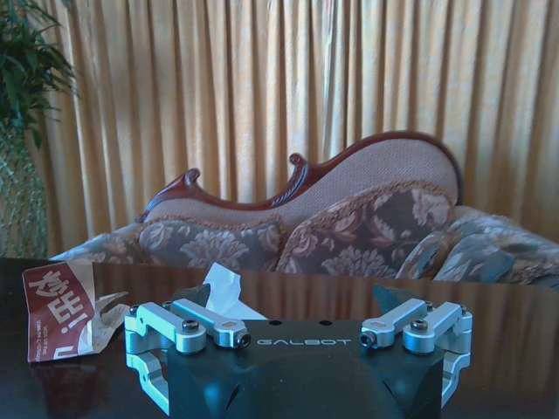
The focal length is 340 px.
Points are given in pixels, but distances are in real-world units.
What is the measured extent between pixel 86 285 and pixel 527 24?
2.572 m

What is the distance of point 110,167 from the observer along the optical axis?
2.458 m

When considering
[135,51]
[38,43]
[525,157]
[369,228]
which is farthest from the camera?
[135,51]

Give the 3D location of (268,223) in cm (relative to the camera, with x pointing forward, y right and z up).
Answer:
(162.4, -3.5, -6.0)

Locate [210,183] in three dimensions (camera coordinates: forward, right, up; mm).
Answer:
(2405, -457, 193)

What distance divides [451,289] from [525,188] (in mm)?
2023

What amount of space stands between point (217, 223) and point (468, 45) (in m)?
1.807

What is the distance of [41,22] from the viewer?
2.057m

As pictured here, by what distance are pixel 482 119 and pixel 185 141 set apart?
76.01 inches

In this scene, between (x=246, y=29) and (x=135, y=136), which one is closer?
(x=246, y=29)

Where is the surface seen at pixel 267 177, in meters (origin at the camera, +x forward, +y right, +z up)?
(2.342, -0.057, 0.229)

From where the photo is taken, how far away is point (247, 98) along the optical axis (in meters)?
2.237

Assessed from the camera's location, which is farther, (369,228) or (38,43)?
(38,43)

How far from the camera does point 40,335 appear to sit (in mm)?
382

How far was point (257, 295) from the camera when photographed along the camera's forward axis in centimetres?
52.6

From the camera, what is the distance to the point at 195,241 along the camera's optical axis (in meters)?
1.604

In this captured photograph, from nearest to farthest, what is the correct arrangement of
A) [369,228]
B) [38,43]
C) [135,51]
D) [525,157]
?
[369,228] < [38,43] < [525,157] < [135,51]

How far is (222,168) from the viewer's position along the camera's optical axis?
7.746 feet

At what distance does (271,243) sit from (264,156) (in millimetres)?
890

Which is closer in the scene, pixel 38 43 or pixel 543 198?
pixel 38 43

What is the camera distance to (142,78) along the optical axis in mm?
2322

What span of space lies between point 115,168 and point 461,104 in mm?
2359

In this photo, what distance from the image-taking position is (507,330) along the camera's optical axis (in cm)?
42.3
